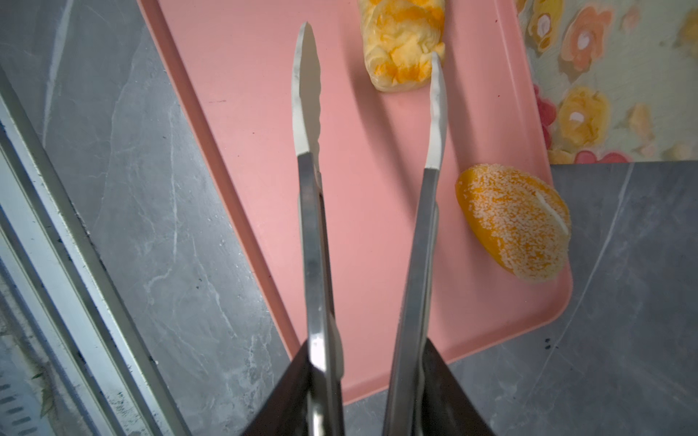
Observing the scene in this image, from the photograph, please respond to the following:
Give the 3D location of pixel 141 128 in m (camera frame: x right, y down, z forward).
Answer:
(-0.184, -0.063, 0.200)

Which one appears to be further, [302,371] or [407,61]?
[407,61]

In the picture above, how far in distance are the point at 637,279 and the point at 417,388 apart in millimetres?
323

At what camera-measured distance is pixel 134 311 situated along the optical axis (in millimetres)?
221

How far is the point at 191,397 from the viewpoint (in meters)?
0.236

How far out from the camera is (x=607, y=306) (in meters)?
0.255

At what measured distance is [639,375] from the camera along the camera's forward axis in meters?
0.270

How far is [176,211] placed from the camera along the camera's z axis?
211 mm

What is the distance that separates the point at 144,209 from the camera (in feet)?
0.688

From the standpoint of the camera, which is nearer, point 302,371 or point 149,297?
point 302,371

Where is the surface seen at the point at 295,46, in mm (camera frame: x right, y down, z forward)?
(-57, -124, 197)

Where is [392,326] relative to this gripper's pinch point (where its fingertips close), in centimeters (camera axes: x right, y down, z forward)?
(2.7, 5.4, 14.2)

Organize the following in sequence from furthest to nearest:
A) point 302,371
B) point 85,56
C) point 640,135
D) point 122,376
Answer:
point 122,376 → point 85,56 → point 640,135 → point 302,371

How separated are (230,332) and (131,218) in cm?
12.7

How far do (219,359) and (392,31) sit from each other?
0.298 m

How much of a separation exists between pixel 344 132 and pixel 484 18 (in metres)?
0.144

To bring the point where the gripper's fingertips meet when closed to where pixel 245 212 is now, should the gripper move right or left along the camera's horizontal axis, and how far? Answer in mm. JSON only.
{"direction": "left", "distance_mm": 103}

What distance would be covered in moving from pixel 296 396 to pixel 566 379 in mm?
333

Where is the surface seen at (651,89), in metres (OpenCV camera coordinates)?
(0.157, -0.062, 0.134)

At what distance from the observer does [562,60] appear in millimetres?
180

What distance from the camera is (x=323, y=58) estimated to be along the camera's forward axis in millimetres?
199

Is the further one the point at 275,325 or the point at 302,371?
the point at 275,325

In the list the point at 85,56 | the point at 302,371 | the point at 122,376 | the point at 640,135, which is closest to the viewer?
the point at 302,371

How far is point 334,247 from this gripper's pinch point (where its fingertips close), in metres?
0.132

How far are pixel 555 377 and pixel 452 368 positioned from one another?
0.115m

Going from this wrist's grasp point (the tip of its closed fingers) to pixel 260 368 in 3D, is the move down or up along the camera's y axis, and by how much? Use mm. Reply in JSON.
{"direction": "down", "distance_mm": 93}

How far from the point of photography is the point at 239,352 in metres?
0.233
